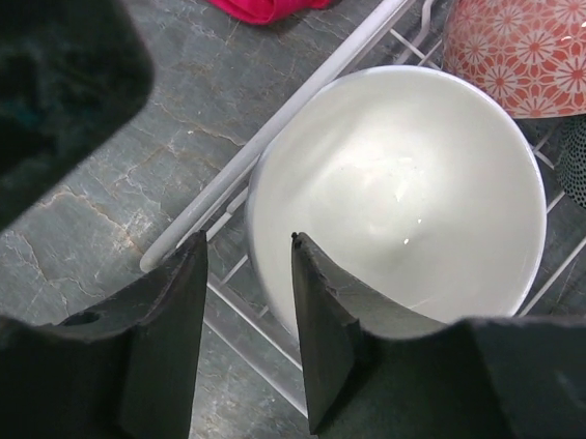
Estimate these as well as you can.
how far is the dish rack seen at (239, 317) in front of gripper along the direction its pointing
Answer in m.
0.023 metres.
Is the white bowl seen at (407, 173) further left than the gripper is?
No.
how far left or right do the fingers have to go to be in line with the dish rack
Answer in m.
Left: 0.008 metres.
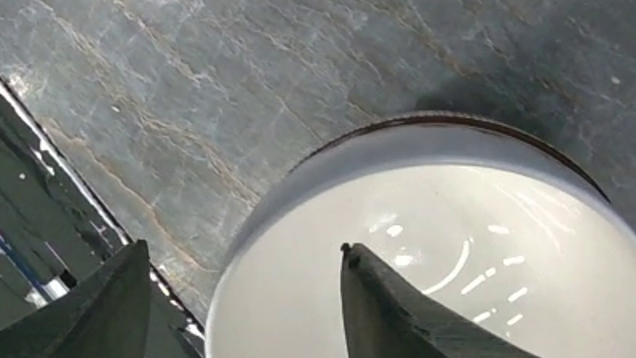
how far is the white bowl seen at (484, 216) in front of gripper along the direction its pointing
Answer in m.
0.035 metres.
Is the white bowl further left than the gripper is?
No.
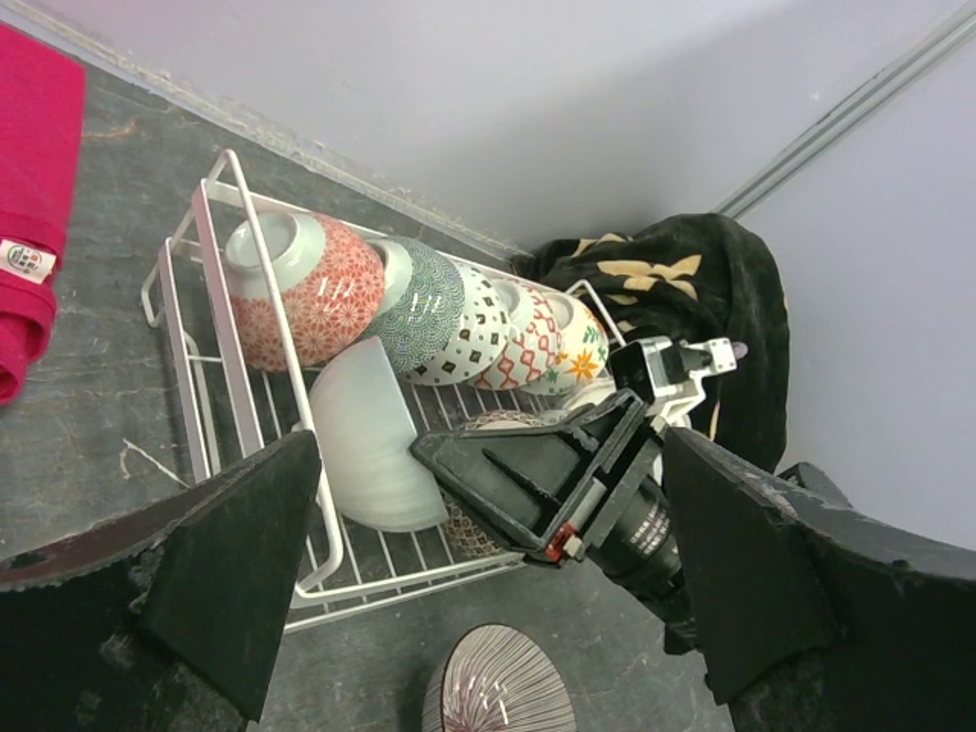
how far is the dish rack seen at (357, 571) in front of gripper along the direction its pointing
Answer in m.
0.069 metres.
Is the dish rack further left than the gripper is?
Yes.
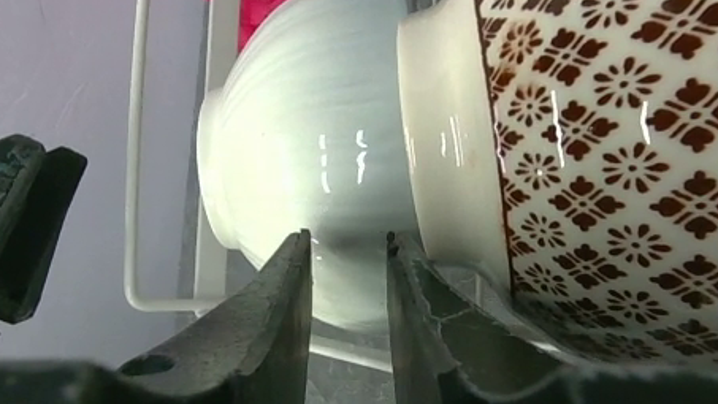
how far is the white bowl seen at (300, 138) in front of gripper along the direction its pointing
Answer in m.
0.022 metres.
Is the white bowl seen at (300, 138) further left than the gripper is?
Yes.
